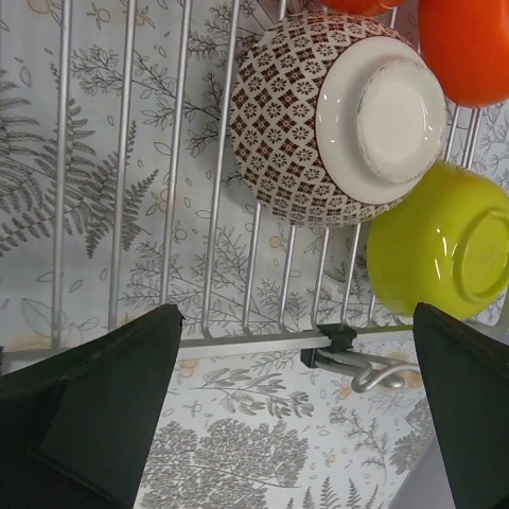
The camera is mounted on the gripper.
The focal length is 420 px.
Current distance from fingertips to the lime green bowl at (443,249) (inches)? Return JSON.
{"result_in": 4.9}
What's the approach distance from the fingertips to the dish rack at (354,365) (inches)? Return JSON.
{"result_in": 0.8}
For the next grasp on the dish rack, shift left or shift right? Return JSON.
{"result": "right"}
